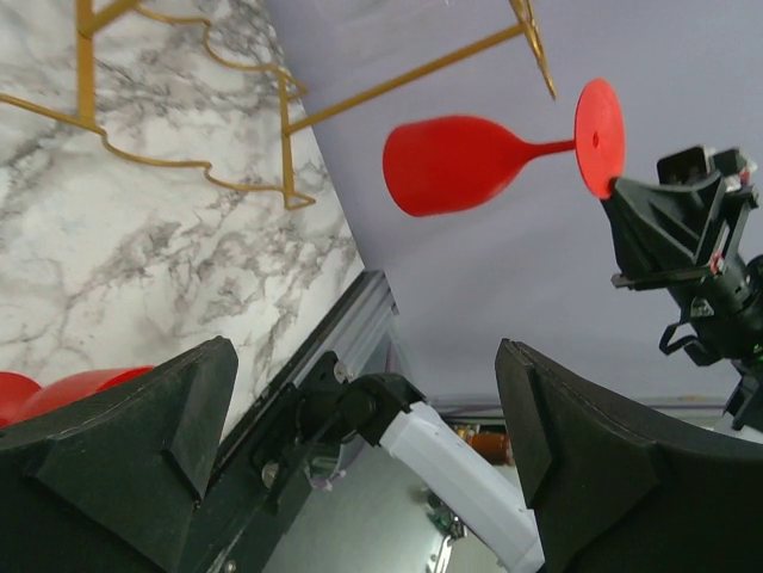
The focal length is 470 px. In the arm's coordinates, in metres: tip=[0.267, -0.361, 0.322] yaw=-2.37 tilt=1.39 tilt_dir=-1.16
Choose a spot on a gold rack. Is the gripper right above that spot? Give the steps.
Gold rack: pixel (91, 23)
Going straight down, the gripper lands at: (76, 378)
Offset right in the image ≈ 0.006 m
Offset up in the image ≈ 0.262 m
Image right, in the arm's axes = (cos(yaw), sin(yaw)) = (cos(-2.37), sin(-2.37)) = (-0.717, -0.697)
Image up, in the arm's axes = (-sin(yaw), cos(yaw)) = (0.697, -0.717)
Move = offset right × image right + offset up × image up = 0.006 × (-0.717, -0.697) + 0.262 × (0.697, -0.717) = (0.178, -0.192) m
Target = tip + move = (0.267, -0.361) + (0.178, -0.192) = (0.445, -0.553) m
Distance to move = √(0.178² + (-0.192)²) = 0.262 m
Lined up (within 0.02 m)? 0.262 ≥ 0.02, so no
